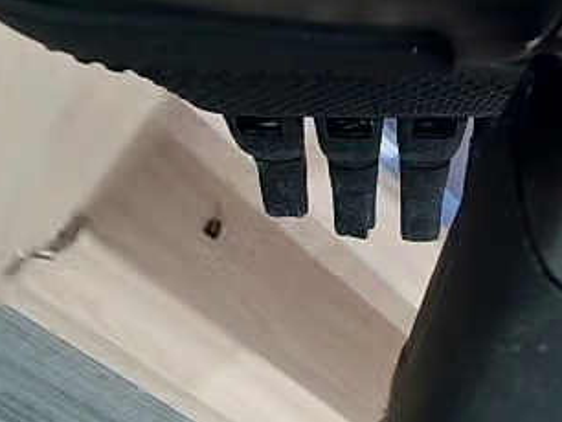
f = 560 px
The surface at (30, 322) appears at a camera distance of 71.2 cm.
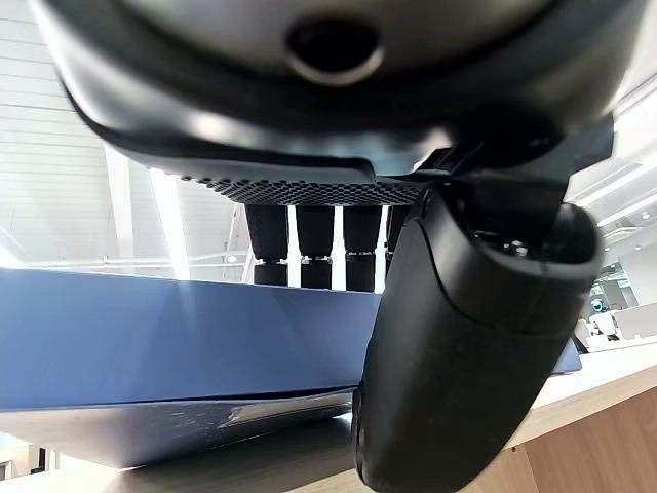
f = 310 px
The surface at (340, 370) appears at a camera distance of 8.9 cm.
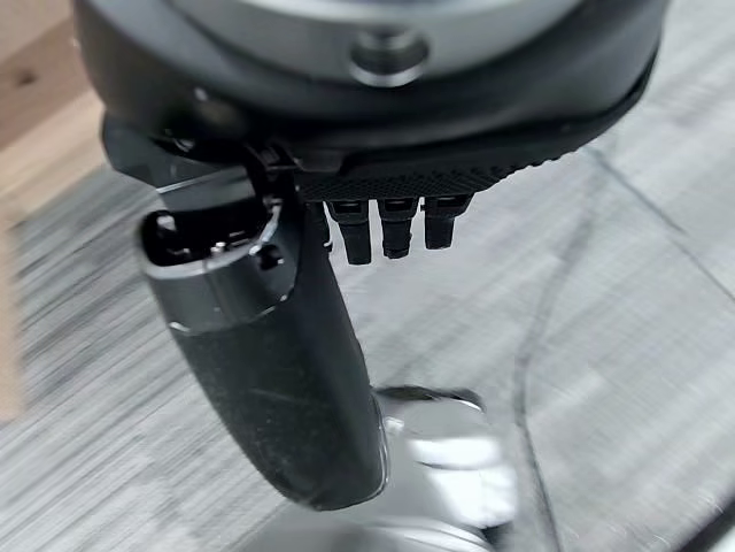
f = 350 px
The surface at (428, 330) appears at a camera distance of 56.1 cm.
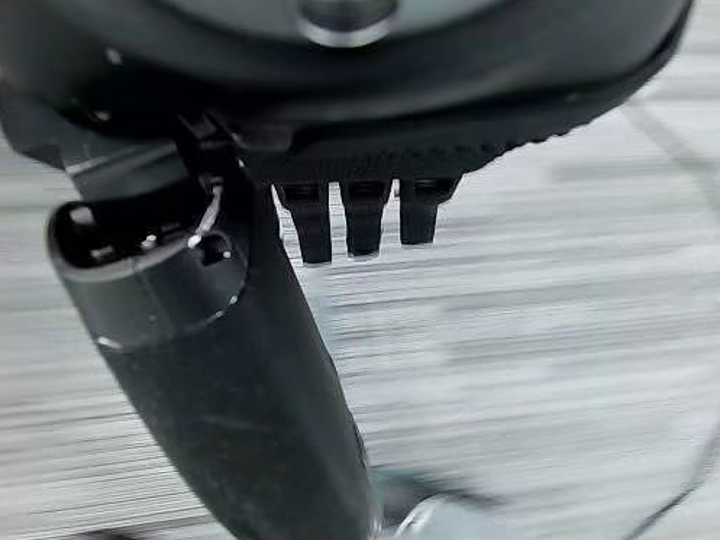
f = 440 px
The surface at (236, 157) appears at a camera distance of 6.5 cm.
